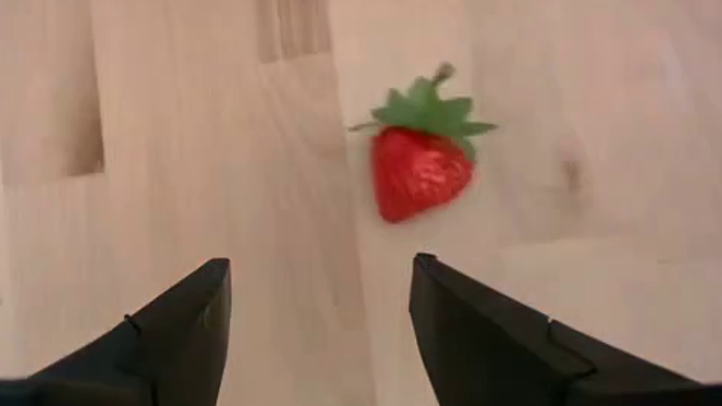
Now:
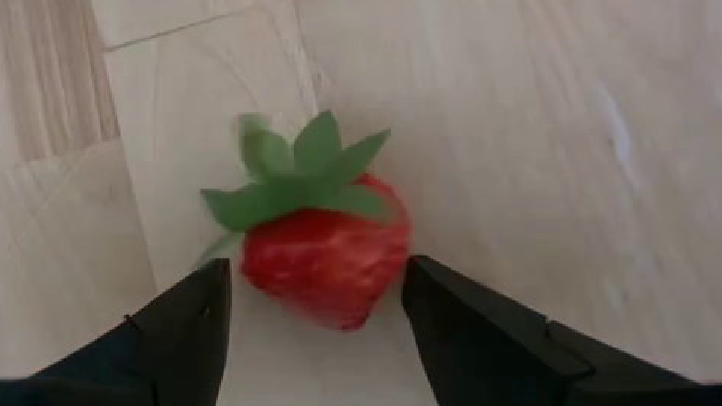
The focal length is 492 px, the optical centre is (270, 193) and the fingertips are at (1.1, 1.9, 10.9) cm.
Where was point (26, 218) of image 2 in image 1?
[260, 100]
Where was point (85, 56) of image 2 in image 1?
out of view
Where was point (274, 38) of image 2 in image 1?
out of view
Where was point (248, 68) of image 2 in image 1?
[424, 13]
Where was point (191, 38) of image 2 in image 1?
out of view
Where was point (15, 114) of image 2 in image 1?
[260, 32]
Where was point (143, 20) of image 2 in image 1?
out of view
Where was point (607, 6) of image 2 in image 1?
out of view
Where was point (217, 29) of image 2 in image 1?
out of view
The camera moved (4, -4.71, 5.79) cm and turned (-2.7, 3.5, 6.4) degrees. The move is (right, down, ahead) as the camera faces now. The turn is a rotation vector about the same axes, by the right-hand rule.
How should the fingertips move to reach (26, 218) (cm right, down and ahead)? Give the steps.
Same point in image 1: (260, 100)
Lens distortion: small
Without the rotation = (260, 100) rotated by (2.7, -3.5, -6.4) degrees = (218, 79)
Shift in x = 218 - 26 = 192 px
Pixels from centre = 218 - 270 = -52 px
Depth = (focal length × move right - pixels from centre × move ahead) / shift = (492 × 4 - (-52) × 5.79) / 192 = (1968 - (-301.08)) / 192 = 2269.08 / 192 = 11.8 cm
Right of the camera = (x - centre x) × depth / focal length = (26 - 270) × 11.8 / 492 = -5.9 cm
Down from the camera = (y - centre y) × depth / focal length = (218 - 193) × 11.8 / 492 = 0.6 cm
From the fingertips = (right, down, depth) - fingertips = (-5.9, 0.6, 11.8) - (1.1, 1.9, 10.9) = (-7.0, -1.3, 0.9) cm
Between the fingers? no
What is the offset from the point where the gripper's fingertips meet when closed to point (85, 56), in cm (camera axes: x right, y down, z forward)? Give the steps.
Same point in image 1: out of view, so can't triangulate
Estimated depth ≈ 11.6 cm
Right of the camera = (x - centre x) × depth / focal length = (85 - 270) × 11.6 / 492 = -4.4 cm
Down from the camera = (y - centre y) × depth / focal length = (56 - 193) × 11.6 / 492 = -3.2 cm
From the fingertips = (right, down, depth) - fingertips = (-4.4, -3.2, 11.6) - (1.1, 1.9, 10.9) = (-5.5, -5.1, 0.7) cm
Between the fingers? no
